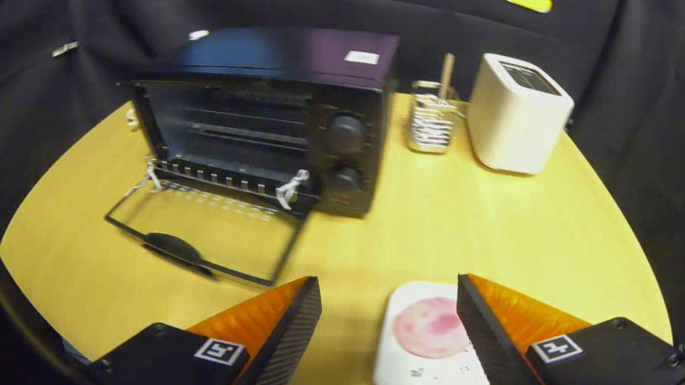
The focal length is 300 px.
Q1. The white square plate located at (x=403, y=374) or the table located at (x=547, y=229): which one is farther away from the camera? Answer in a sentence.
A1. Between the white square plate located at (x=403, y=374) and the table located at (x=547, y=229), the object deeper in the scene is the table.

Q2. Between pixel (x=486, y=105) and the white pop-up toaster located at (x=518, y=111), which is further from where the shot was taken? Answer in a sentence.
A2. Given the white pop-up toaster located at (x=518, y=111) and pixel (x=486, y=105), the farther one from the lens is pixel (x=486, y=105).

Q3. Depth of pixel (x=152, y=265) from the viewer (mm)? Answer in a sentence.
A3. From the viewpoint of this photo, pixel (x=152, y=265) is 321 millimetres away.

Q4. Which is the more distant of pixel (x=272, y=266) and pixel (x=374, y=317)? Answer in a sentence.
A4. Between pixel (x=272, y=266) and pixel (x=374, y=317), the one lying at greater depth is pixel (x=272, y=266).

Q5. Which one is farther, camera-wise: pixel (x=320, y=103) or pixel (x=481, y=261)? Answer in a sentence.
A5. Given pixel (x=320, y=103) and pixel (x=481, y=261), the farther one from the lens is pixel (x=481, y=261).

